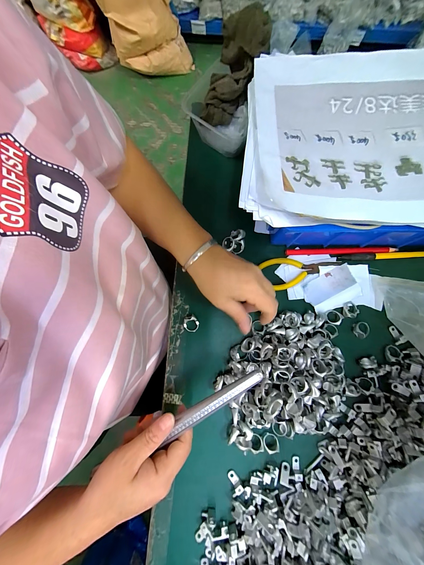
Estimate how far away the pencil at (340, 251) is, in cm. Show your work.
Edges: (284, 252), (397, 249)
Actual span across the line of sight ~ 16.8 cm
Span in the image = sqrt((397 - 284)**2 + (252 - 249)**2) = 113 px
Focal length ~ 210 px
Distance from the camera = focal length * actual span / span in the image = 210 * 16.8 / 113 = 31.2 cm
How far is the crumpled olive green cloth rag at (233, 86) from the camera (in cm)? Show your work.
Edges: (255, 3), (224, 125)
Actual span across the line of sight ~ 17.9 cm
Span in the image = sqrt((255 - 224)**2 + (125 - 3)**2) = 126 px
Distance from the camera = focal length * actual span / span in the image = 210 * 17.9 / 126 = 29.8 cm
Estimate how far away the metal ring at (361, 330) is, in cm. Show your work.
Edges: (361, 321), (361, 339)
Actual span across the line of sight ~ 2.5 cm
Span in the image = 339 - 321 = 18 px
Distance from the camera = focal length * actual span / span in the image = 210 * 2.5 / 18 = 29.2 cm
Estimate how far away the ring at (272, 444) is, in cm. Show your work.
Edges: (271, 433), (271, 454)
Actual span across the line of sight ~ 2.8 cm
Span in the image = 454 - 433 = 21 px
Distance from the camera = focal length * actual span / span in the image = 210 * 2.8 / 21 = 28.0 cm
